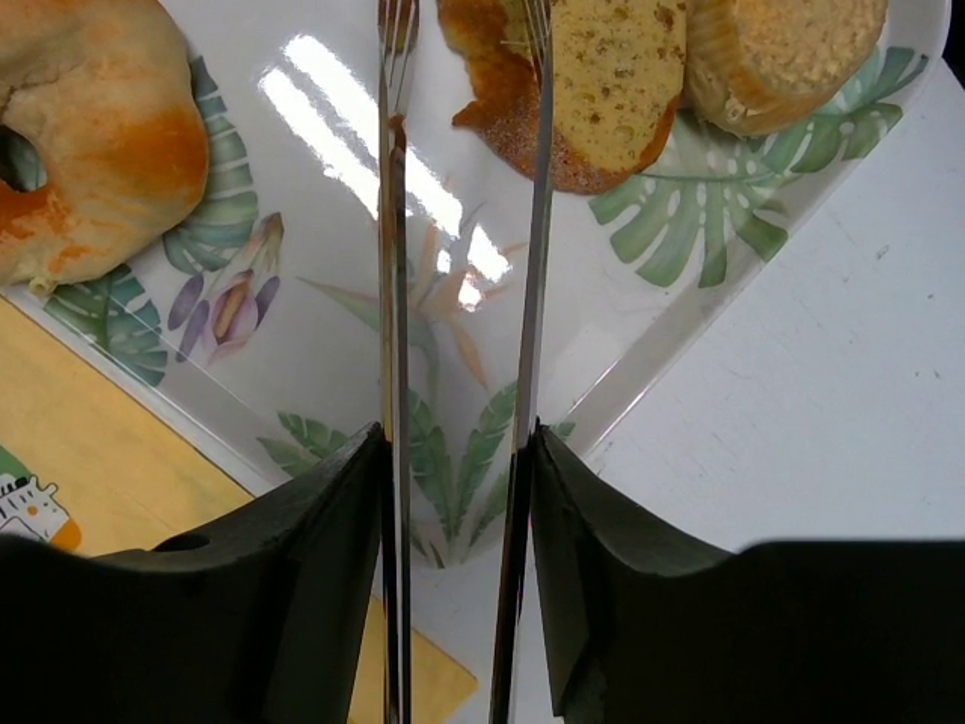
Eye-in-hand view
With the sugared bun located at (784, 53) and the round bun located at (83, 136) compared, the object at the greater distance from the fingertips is the sugared bun.
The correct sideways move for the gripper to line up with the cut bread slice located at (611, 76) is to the right.
